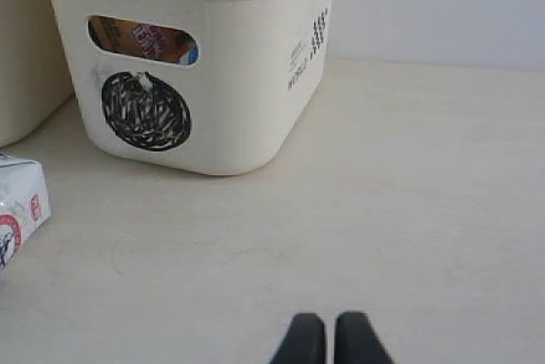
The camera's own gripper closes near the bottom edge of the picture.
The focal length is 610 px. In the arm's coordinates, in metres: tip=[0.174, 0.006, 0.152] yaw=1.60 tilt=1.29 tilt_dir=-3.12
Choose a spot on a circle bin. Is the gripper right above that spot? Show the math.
Circle bin: at (260, 36)
Going straight down, the gripper lands: below the picture
Offset right in the picture ≈ -0.045 m
Offset up in the picture ≈ 0.301 m
Picture right, in the arm's axes = (cos(yaw), sin(yaw)) = (cos(1.60), sin(1.60)) = (-0.029, 1.000)
Picture up, in the arm's axes = (-sin(yaw), cos(yaw)) = (-1.000, -0.029)
Move = offset right × picture right + offset up × picture up = -0.045 × (-0.029, 1.000) + 0.301 × (-1.000, -0.029) = (-0.300, -0.054) m
Goal = tip + move = (0.174, 0.006) + (-0.300, -0.054) = (-0.126, -0.048) m
Distance to move = √((-0.300)² + (-0.054)²) = 0.305 m
Lined up (within 0.02 m)? 0.305 ≥ 0.02, so no
